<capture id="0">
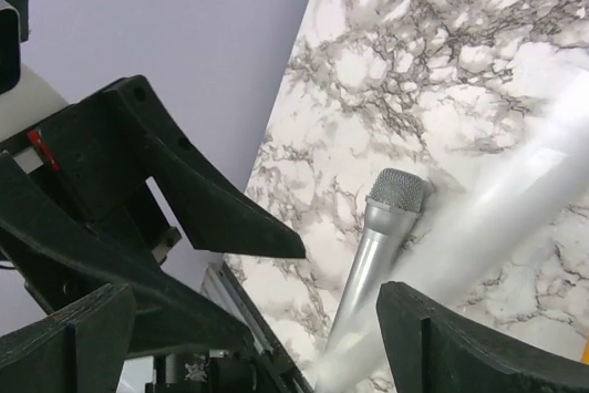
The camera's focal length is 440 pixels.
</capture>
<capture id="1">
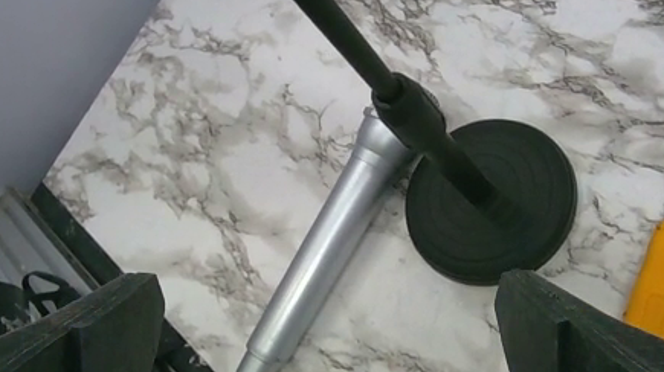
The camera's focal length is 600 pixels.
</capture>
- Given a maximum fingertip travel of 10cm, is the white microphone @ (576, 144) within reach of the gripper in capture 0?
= no
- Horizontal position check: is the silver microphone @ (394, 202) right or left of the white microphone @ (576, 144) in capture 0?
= left
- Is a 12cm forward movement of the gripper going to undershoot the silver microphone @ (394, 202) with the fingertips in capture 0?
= yes
